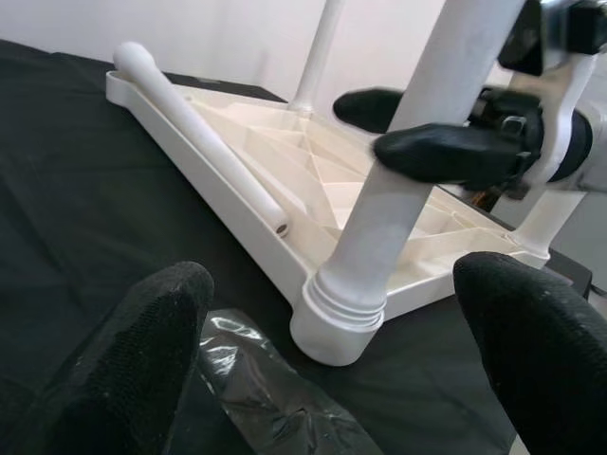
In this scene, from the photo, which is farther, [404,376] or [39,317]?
[404,376]

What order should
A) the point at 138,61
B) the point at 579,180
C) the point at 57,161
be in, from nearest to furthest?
the point at 579,180 < the point at 57,161 < the point at 138,61

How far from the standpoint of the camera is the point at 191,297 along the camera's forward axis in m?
0.085

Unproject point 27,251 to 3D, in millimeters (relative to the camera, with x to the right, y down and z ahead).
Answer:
(-162, 14, 224)

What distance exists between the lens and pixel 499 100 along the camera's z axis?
191mm

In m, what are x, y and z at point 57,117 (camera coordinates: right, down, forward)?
(-0.255, -0.113, 0.392)

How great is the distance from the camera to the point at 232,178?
0.305 m

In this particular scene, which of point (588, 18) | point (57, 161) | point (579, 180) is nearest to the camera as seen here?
point (588, 18)

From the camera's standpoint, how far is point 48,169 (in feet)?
1.004

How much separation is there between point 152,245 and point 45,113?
0.786 ft

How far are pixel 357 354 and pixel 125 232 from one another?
17.8cm

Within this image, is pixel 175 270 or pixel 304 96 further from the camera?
pixel 304 96

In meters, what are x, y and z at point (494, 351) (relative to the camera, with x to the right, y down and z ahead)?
(0.041, 0.027, 0.082)

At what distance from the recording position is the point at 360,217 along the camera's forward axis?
19.3 cm

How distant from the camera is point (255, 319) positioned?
239mm

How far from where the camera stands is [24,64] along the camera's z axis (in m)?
0.495

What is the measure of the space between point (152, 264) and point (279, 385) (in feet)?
0.380

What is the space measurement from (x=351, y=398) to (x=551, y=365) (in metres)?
0.165

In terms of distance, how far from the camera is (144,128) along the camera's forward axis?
440 millimetres

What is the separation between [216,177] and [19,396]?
7.70 inches

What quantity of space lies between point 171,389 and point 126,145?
1.202 feet

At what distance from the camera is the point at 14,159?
0.989 feet

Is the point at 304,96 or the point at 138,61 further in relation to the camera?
the point at 304,96
